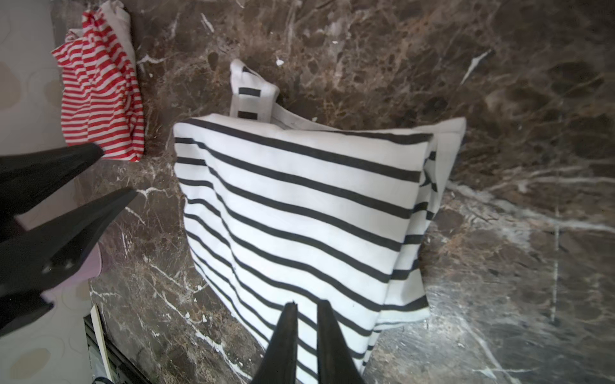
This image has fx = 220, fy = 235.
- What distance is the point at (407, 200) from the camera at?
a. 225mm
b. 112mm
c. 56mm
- b
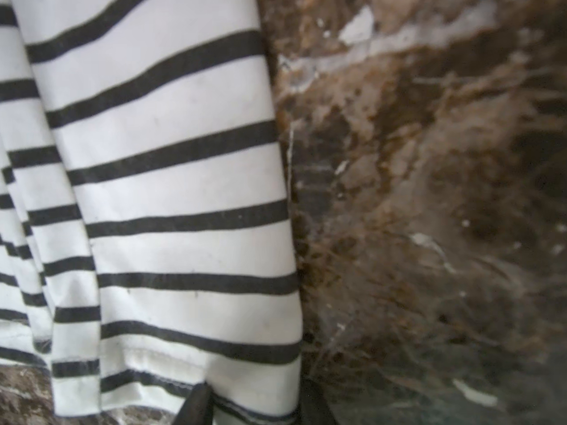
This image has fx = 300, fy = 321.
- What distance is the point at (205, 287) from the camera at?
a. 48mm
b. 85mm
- b
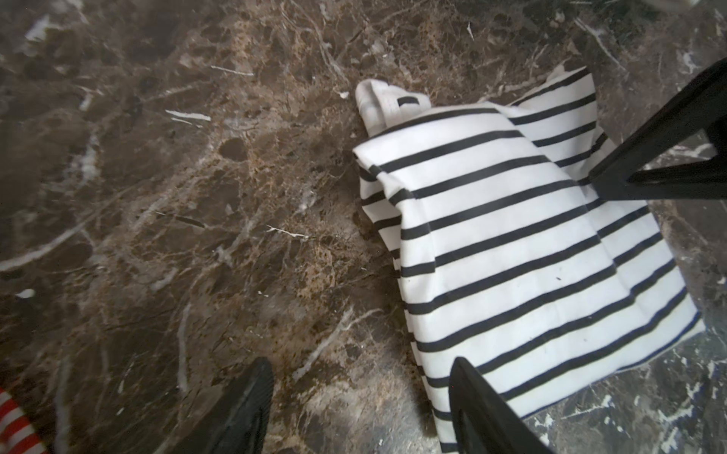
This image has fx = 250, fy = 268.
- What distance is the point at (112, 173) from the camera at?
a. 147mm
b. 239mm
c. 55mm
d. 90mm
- a
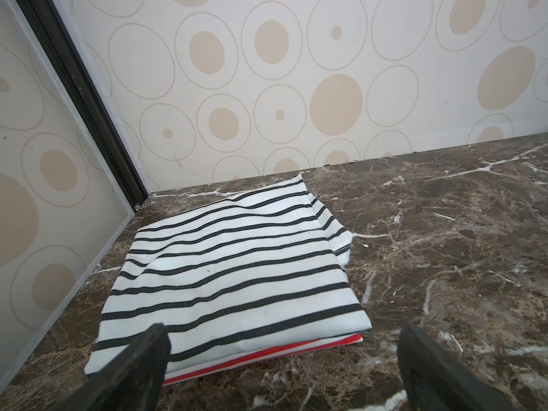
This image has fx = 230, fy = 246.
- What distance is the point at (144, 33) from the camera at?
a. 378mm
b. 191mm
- a
